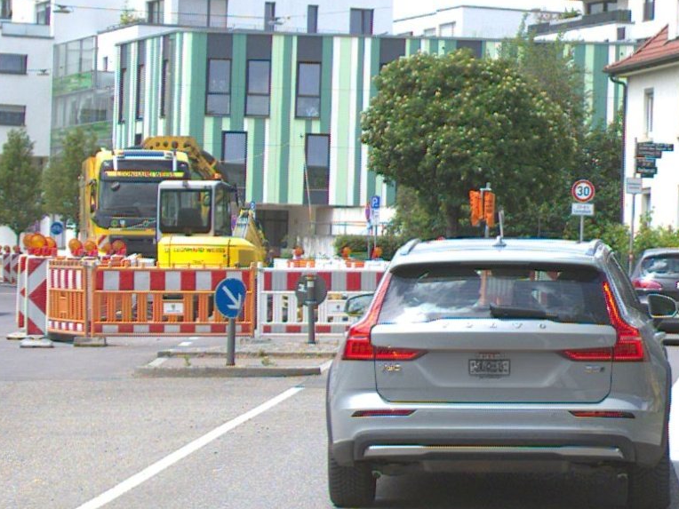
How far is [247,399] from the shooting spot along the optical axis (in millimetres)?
26474

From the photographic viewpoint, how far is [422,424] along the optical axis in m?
15.4

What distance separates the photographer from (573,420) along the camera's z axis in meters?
15.3

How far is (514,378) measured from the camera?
50.7 ft

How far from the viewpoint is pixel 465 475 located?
617 inches

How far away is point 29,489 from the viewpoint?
1759 centimetres
